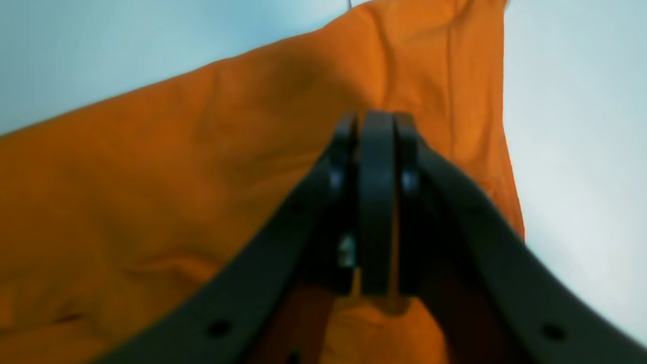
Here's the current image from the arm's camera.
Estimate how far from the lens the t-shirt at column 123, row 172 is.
around 23.0 cm
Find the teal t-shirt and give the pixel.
not found
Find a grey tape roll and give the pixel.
not in frame
